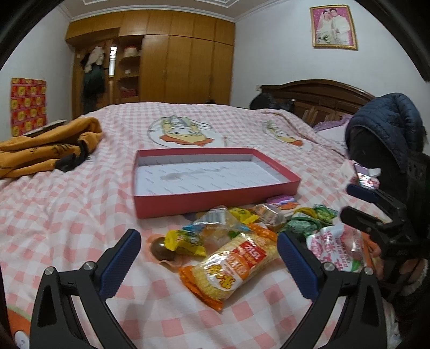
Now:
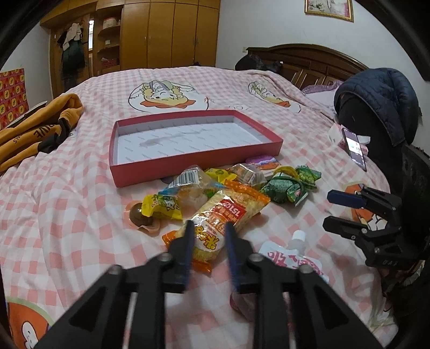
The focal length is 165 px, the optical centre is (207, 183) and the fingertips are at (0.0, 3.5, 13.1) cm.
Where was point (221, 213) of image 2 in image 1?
[241, 255]
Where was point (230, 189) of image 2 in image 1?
[253, 232]
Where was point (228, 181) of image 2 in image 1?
[252, 224]
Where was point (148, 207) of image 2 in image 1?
[172, 242]
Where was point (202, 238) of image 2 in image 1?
[218, 276]
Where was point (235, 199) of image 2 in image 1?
[256, 243]
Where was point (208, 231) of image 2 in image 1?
[226, 271]
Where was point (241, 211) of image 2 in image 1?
[261, 255]
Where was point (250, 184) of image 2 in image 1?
[272, 224]
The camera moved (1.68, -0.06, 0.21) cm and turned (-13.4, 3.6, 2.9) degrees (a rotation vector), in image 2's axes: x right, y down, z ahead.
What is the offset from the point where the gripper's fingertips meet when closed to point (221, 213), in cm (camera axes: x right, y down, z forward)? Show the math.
In image 1: (241, 255)
Lens distortion: too large to triangulate
Depth: about 14.5 cm
Right of the camera = (x - centre x) * depth / focal length = (221 - 207) * 14.5 / 165 = 1.2 cm
Down from the camera = (y - centre y) * depth / focal length = (213 - 183) * 14.5 / 165 = 2.6 cm
From the fingertips = (right, down, depth) - fingertips = (1.2, 2.6, 14.5) - (0.0, 3.5, 13.1) = (1.2, -0.9, 1.4) cm
Between the fingers? no
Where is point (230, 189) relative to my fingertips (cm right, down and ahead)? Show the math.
In image 1: (253, 232)
Lens distortion: too large to triangulate
Depth: about 16.7 cm
Right of the camera = (x - centre x) * depth / focal length = (230 - 207) * 16.7 / 165 = 2.3 cm
Down from the camera = (y - centre y) * depth / focal length = (189 - 183) * 16.7 / 165 = 0.6 cm
From the fingertips = (right, down, depth) - fingertips = (2.3, 0.6, 16.7) - (0.0, 3.5, 13.1) = (2.3, -2.9, 3.6) cm
Between the fingers? no
